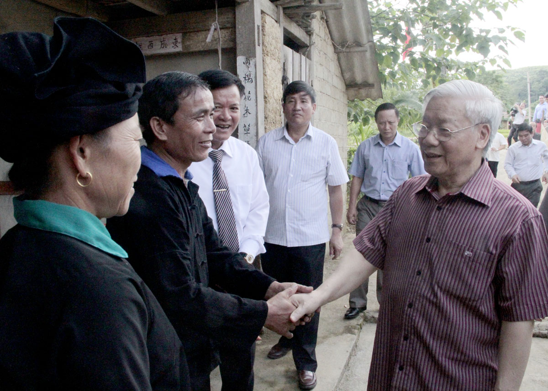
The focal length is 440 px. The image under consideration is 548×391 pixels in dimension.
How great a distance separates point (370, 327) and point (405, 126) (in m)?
7.50

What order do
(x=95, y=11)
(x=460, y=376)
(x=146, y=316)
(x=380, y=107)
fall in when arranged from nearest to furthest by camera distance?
(x=146, y=316)
(x=460, y=376)
(x=95, y=11)
(x=380, y=107)

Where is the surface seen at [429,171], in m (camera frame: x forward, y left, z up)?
(1.80, -0.63, 0.10)

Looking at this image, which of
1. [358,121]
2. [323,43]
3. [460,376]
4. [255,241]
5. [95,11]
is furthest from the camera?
[358,121]

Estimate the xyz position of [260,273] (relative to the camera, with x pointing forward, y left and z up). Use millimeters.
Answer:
(2174, 64, -387)

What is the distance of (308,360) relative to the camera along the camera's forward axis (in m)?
3.45

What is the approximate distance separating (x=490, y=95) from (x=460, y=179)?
1.16ft

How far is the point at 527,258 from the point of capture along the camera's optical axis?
5.11ft

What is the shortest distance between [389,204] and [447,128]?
476mm

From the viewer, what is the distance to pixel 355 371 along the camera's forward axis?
384cm

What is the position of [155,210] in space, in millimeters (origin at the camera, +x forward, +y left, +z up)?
(1674, 452, -57)

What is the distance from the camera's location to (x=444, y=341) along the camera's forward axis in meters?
1.67

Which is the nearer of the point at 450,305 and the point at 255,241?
the point at 450,305

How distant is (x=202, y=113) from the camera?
79.4 inches

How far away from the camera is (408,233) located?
1.86m

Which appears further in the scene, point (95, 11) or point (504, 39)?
point (504, 39)

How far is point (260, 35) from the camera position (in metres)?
3.68

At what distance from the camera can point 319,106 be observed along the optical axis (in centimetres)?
614

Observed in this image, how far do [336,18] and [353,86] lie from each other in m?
1.81

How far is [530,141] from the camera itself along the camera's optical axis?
8.10 meters

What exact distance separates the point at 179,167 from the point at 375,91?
663 centimetres

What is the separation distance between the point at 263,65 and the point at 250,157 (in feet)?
3.71
